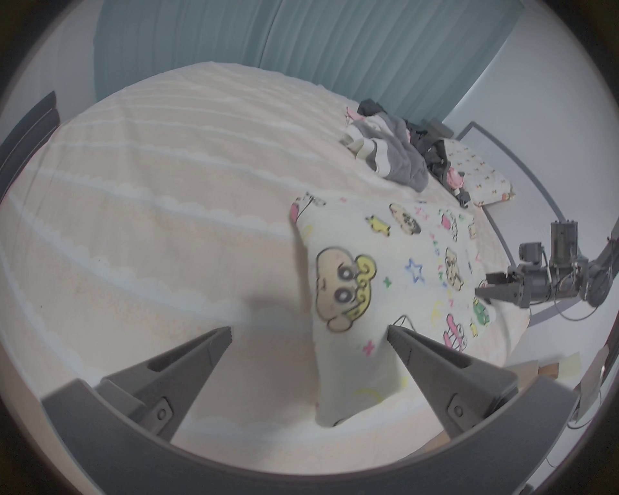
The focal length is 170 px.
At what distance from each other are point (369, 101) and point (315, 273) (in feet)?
2.40

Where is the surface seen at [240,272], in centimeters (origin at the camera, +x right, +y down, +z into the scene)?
(-4.9, 1.8, 11.5)

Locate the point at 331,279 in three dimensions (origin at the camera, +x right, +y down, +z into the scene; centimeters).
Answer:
(1.3, 1.8, 9.2)

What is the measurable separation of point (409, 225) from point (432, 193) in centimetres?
35.3

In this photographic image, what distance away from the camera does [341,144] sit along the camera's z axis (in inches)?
11.79

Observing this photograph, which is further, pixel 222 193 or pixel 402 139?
pixel 402 139

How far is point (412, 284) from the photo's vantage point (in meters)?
0.11

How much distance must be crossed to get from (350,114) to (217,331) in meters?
0.64

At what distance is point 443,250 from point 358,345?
0.474 ft

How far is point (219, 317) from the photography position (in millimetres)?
95

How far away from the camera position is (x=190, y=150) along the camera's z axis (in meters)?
0.16

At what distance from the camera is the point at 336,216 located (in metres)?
0.12

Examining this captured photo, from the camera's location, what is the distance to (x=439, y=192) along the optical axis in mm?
418

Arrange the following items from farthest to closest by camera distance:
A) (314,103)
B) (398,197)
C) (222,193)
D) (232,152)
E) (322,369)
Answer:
1. (314,103)
2. (398,197)
3. (232,152)
4. (222,193)
5. (322,369)

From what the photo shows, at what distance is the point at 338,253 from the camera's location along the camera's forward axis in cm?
9.9

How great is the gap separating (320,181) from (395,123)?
0.41 meters

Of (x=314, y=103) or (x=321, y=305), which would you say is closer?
(x=321, y=305)

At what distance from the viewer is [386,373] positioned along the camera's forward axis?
0.07m

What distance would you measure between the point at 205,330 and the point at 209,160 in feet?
0.57

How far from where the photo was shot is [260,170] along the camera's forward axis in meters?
0.18

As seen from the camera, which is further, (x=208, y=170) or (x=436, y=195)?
(x=436, y=195)

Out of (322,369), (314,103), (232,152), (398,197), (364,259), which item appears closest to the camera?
(322,369)

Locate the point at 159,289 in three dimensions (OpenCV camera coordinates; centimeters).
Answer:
(-10.0, 2.8, 8.7)
